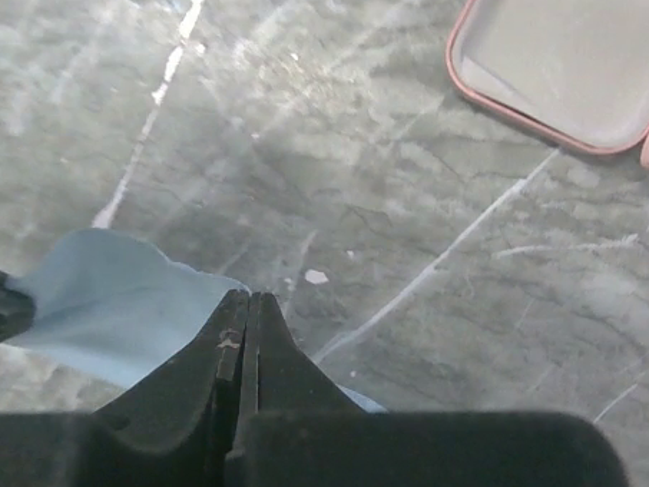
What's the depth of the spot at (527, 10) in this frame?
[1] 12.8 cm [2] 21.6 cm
[2]
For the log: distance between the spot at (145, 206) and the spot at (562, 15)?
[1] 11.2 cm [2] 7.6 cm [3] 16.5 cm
[3]
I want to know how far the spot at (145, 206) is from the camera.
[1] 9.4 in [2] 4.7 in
[1]
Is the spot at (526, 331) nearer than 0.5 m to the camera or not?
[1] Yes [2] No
[1]
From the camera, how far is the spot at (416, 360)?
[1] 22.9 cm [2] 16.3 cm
[1]
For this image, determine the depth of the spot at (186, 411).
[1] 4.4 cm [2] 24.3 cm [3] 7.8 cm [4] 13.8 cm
[3]
